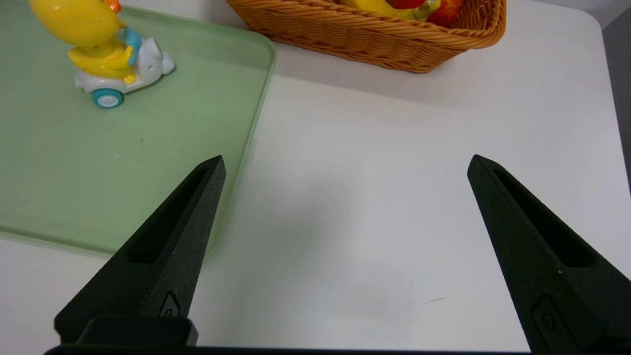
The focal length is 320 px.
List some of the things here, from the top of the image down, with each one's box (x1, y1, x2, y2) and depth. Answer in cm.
brown wicker basket: [226, 0, 506, 73], 30.7 cm
green tray: [0, 0, 275, 256], 29.8 cm
yellow duck toy: [29, 0, 135, 85], 24.7 cm

